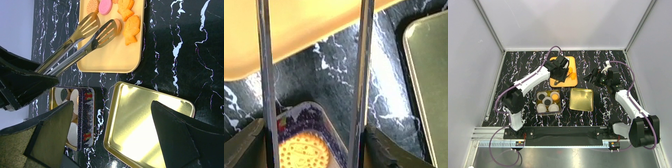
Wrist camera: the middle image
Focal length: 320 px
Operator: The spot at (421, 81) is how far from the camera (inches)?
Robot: 11.2 in
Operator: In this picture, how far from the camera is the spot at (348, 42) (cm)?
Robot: 27.0 cm
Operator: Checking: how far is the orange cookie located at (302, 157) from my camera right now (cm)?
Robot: 28.1 cm
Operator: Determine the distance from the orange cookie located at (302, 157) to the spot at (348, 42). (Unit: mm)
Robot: 109 mm
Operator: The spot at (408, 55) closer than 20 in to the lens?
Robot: Yes
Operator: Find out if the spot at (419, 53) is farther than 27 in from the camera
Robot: No
